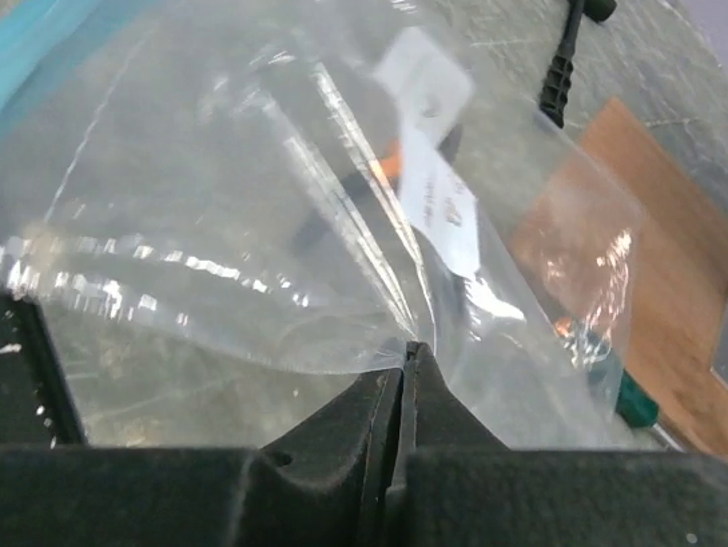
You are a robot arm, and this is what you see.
Operator: Which is at less depth: the spot at pixel x=94, y=125 or the spot at pixel x=681, y=52?
Robot: The spot at pixel x=94, y=125.
Operator: Checking: how far is the spot at pixel x=681, y=52 from the zip-top bag at x=253, y=190?
Robot: 0.536 m.
Operator: which one closer to camera, the spot at pixel x=39, y=328 or the zip-top bag at x=253, y=190?
Robot: The spot at pixel x=39, y=328.
Operator: What's farther from the viewpoint: the spot at pixel x=250, y=357 or the spot at pixel x=385, y=393?
Robot: The spot at pixel x=250, y=357.
Operator: What's the depth to the spot at pixel x=285, y=419?
Robot: 0.256 m.
Operator: the camera and the spot at pixel x=4, y=316 less than 0.41 m apart?
Robot: Yes.
Operator: How far from the spot at pixel x=385, y=393 is the spot at pixel x=94, y=125?
Robot: 0.213 m.
Operator: Can you estimate how far the spot at pixel x=39, y=328 is from the spot at pixel x=285, y=419?
Robot: 0.101 m.
